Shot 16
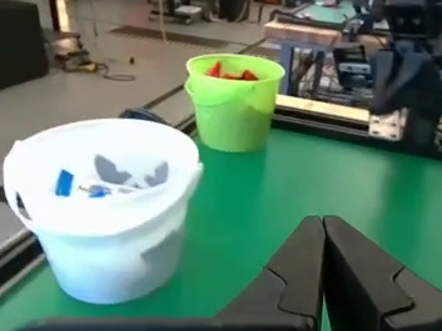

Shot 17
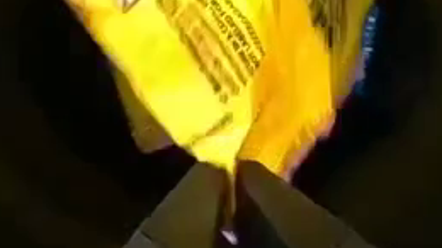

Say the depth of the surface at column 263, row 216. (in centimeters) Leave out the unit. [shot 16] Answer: 47.8
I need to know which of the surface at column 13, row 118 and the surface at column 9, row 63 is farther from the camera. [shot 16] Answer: surface at column 9, row 63
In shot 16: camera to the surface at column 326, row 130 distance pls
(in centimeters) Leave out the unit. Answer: 67.1
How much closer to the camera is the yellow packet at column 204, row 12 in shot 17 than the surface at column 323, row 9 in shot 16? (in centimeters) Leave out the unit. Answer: 182.5
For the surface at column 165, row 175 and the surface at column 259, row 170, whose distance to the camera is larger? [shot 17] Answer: surface at column 165, row 175
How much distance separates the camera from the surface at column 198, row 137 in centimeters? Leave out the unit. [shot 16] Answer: 65.7
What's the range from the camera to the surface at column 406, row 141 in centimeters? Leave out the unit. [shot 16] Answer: 62.3
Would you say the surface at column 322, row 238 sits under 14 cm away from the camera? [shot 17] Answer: Yes
